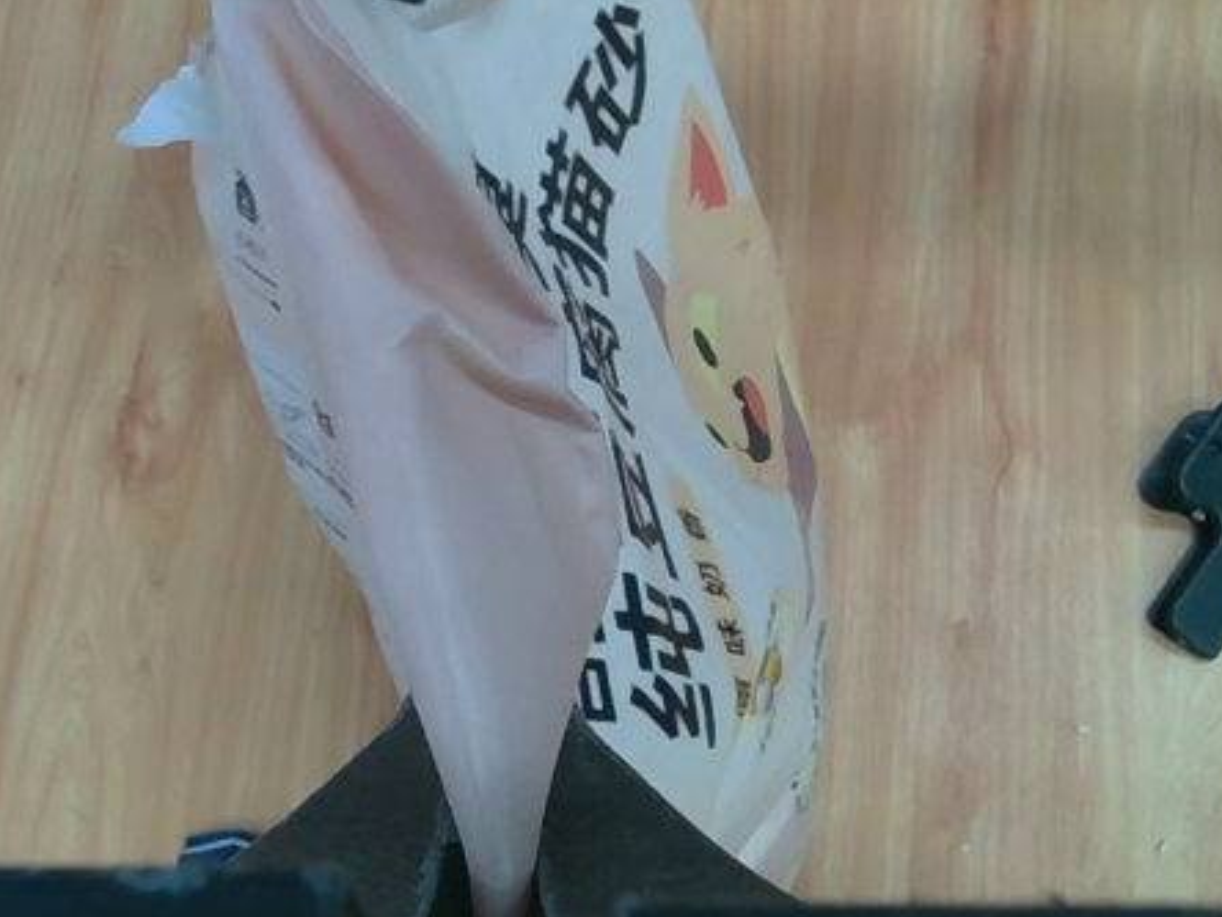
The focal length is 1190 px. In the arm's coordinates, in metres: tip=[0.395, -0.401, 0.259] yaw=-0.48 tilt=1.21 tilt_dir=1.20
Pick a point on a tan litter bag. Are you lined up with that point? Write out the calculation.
Tan litter bag: pixel (527, 488)
Spot straight below the gripper: (692, 796)
Error right in the image ≈ 0.013 m, after correcting for the viewing angle (in raw pixels, the point is left of the landing spot)
Error up in the image ≈ 0.008 m
Image right, in the arm's axes = (cos(yaw), sin(yaw)) = (cos(-0.48), sin(-0.48)) = (0.887, -0.462)
Image up, in the arm's axes = (-sin(yaw), cos(yaw)) = (0.462, 0.887)
Move = error right × image right + error up × image up = 0.013 × (0.887, -0.462) + 0.008 × (0.462, 0.887) = (0.015, 0.001) m
New position = tip + move = (0.395, -0.401) + (0.015, 0.001) = (0.410, -0.400) m
Distance to move = √(0.015² + 0.001²) = 0.015 m
Lined up (within 0.02 m)? 0.015 < 0.02, so yes
